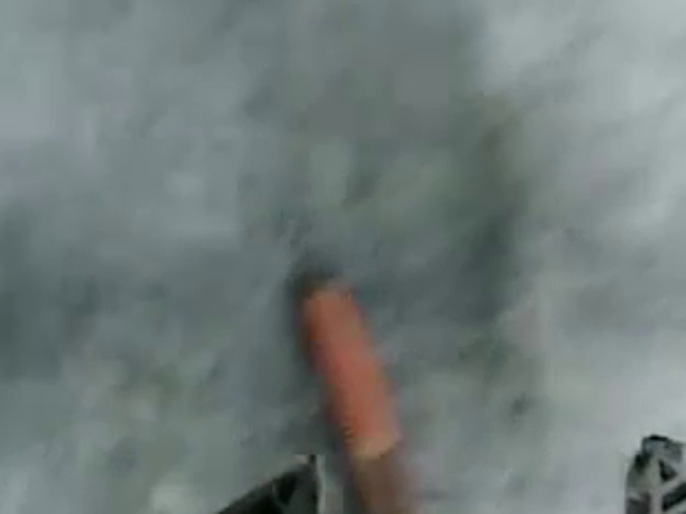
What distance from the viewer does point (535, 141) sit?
19.7 centimetres

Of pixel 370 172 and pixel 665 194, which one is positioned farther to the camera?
pixel 665 194

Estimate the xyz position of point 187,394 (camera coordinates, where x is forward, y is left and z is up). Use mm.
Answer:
(167, 26, -23)

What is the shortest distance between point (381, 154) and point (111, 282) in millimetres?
55

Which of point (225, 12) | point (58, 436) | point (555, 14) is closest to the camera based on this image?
point (58, 436)

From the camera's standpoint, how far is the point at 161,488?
16.3cm

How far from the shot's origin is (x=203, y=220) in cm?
17.3

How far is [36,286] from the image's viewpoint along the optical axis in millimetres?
162

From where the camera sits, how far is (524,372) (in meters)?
0.188

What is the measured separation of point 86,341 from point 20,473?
23mm

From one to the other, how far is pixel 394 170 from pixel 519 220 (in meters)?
0.027

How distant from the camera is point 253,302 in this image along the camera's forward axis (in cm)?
17.3

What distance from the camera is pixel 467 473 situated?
7.15 inches

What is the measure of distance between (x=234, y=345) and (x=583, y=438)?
72 mm

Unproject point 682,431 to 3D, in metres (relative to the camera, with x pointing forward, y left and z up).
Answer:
(0.199, -0.069, -0.036)

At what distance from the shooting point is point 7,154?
0.539ft

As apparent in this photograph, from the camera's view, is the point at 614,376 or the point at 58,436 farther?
the point at 614,376

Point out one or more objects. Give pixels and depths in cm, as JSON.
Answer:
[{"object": "copper bolt", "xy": [377, 479], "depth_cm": 17.0}]
